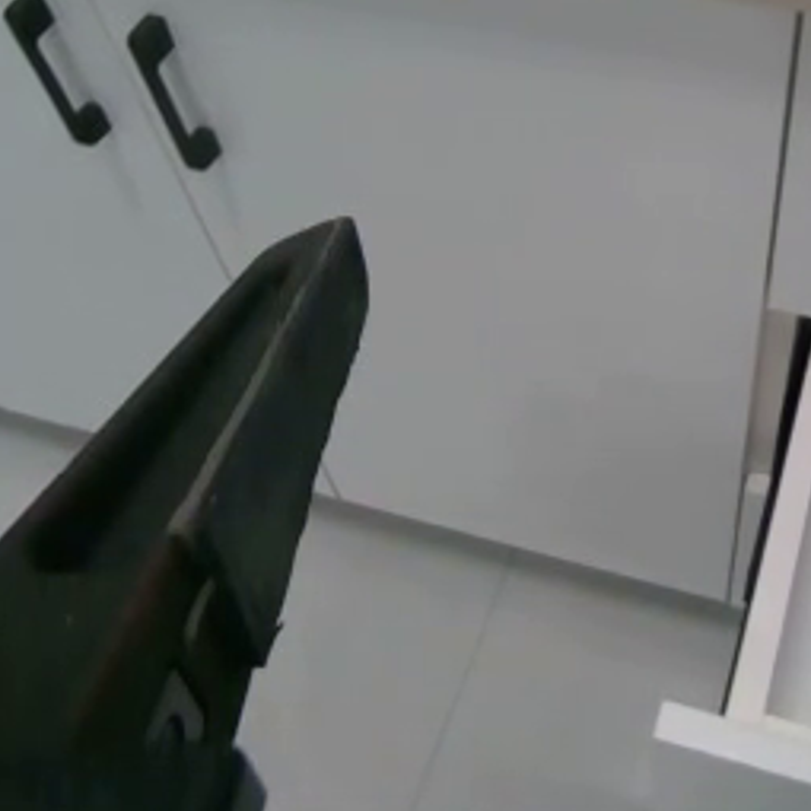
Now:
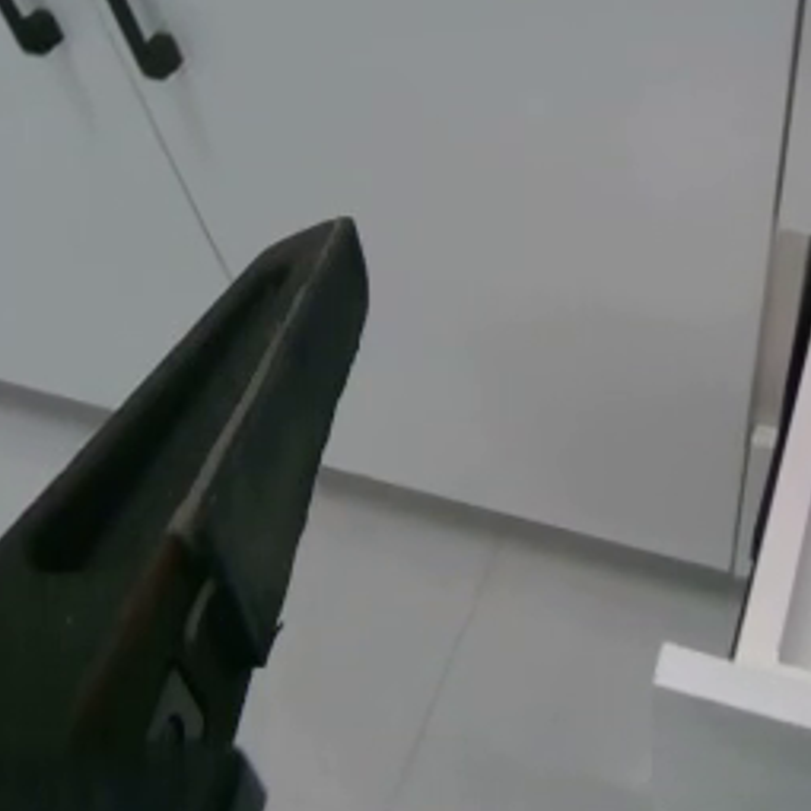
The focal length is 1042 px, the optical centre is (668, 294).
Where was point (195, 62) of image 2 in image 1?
[234, 154]
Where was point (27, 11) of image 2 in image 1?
[78, 105]
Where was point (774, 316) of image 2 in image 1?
[765, 381]
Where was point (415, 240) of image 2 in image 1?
[433, 308]
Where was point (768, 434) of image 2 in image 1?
[761, 481]
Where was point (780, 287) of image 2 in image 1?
[770, 357]
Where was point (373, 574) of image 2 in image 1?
[387, 600]
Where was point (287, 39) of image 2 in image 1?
[320, 139]
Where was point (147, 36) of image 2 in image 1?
[190, 131]
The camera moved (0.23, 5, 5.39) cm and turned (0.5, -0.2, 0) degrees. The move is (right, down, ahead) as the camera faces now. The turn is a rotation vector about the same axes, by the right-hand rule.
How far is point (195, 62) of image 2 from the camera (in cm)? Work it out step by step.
Same point in image 1: (234, 154)
Lens distortion: small
Without the rotation = (234, 154) rotated by (-0.5, 0.2, 0) degrees = (239, 163)
Disparity in y = 163 − 62 = 101 px
Pixels from centre = 163 − 294 = -131 px
Depth = (focal length × move down − pixels from centre × move ahead) / disparity = (1042 × 5 − (-131) × 5.39) / 101 = (5210 − (-706.09)) / 101 = 5916.09 / 101 = 58.6 cm
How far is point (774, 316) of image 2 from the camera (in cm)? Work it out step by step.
Same point in image 1: (765, 381)
Lens distortion: small
Without the rotation = (765, 381) rotated by (-0.5, 0.2, 0) degrees = (769, 390)
Disparity in y = 390 − 316 = 74 px
Pixels from centre = 390 − 294 = 96 px
Depth = (focal length × move down − pixels from centre × move ahead) / disparity = (1042 × 5 − 96 × 5.39) / 74 = (5210 − 517.44) / 74 = 4692.56 / 74 = 63.4 cm
